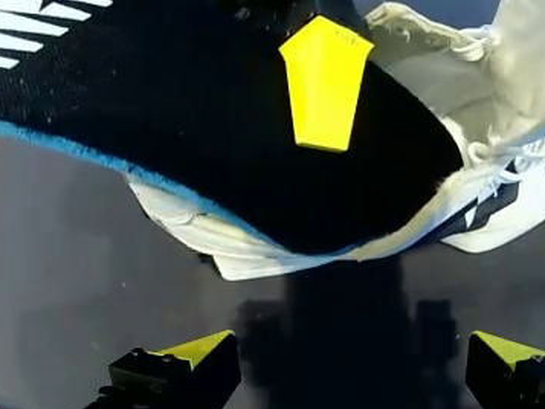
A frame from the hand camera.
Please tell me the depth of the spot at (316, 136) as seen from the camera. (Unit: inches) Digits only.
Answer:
3.6
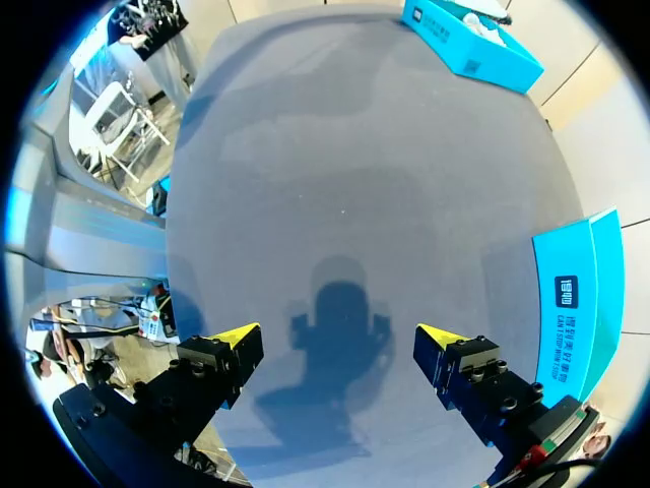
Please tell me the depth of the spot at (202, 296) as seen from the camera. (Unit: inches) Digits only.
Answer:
10.6
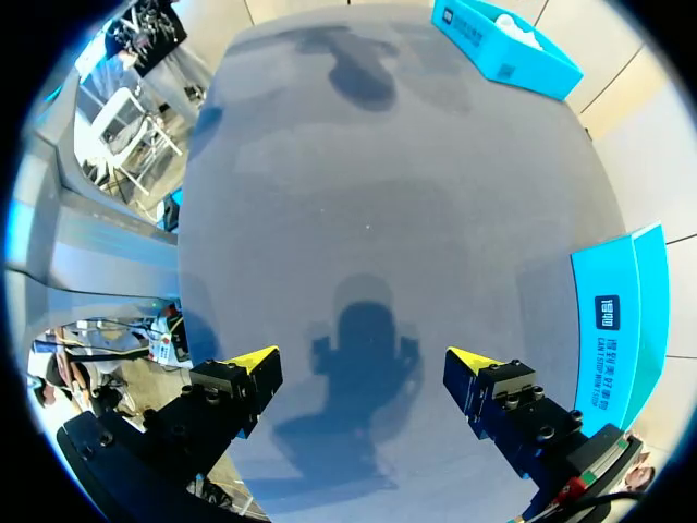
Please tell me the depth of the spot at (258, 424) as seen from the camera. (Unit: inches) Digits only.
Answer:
9.9
